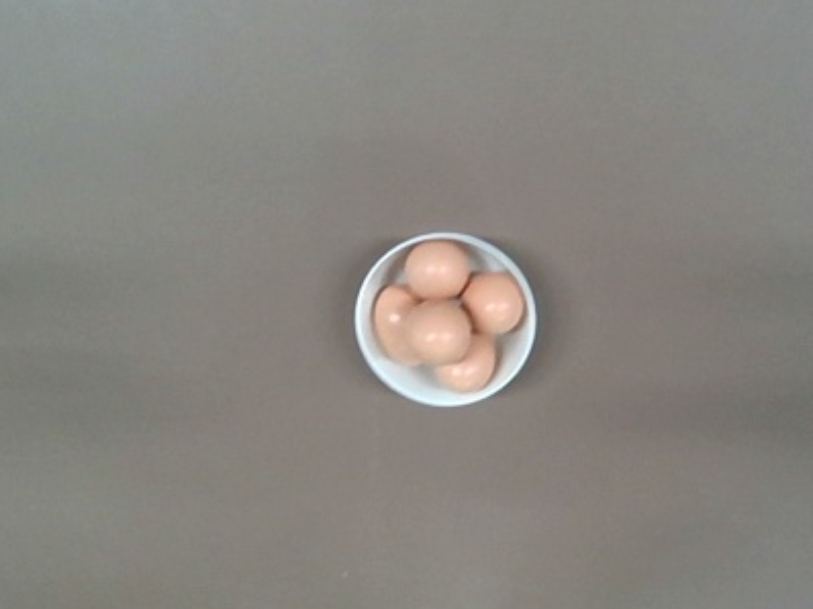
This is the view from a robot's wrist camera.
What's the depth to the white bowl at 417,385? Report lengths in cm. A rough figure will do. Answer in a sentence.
The estimated depth of the white bowl at 417,385 from the camera is 55cm.

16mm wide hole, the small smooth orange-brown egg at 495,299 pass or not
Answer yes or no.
No.

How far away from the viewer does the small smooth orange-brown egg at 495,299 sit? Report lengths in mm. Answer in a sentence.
The camera sees the small smooth orange-brown egg at 495,299 at a depth of 517mm.

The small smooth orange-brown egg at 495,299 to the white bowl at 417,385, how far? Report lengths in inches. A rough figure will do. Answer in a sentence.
Measured in 3D, the distance from the small smooth orange-brown egg at 495,299 to the white bowl at 417,385 is 3in.

